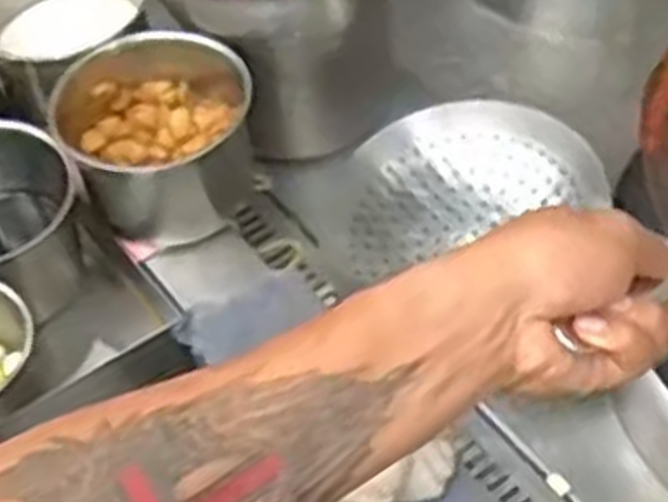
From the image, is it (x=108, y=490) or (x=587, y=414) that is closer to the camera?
(x=108, y=490)

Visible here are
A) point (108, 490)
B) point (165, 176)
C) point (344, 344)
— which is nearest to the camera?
point (108, 490)

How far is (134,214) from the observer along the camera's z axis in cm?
91.7

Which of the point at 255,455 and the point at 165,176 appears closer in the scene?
the point at 255,455

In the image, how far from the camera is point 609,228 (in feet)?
1.582

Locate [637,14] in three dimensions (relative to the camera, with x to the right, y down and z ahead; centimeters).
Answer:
(30.5, -23.7, 117.2)

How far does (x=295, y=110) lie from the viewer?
112.1 centimetres

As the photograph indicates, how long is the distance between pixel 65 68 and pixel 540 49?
0.497 metres

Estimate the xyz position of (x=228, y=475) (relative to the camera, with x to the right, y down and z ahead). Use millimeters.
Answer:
(-38, 81, 417)

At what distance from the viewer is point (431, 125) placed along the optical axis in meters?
0.986

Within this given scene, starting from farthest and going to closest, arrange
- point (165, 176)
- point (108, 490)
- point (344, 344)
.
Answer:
point (165, 176), point (344, 344), point (108, 490)

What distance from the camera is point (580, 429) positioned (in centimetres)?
90.7

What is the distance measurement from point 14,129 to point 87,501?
0.629m

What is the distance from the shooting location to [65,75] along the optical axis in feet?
3.132

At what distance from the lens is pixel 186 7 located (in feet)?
3.141

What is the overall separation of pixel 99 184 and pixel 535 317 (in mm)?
519

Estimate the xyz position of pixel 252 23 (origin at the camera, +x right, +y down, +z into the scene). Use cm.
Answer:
(-6.6, -18.4, 94.2)

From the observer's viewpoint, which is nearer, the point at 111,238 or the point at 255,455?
the point at 255,455

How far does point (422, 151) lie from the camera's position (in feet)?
3.236

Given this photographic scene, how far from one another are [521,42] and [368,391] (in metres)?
0.823

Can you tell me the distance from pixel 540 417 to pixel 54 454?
0.571m

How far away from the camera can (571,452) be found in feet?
2.957

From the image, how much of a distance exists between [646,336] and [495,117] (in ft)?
1.733
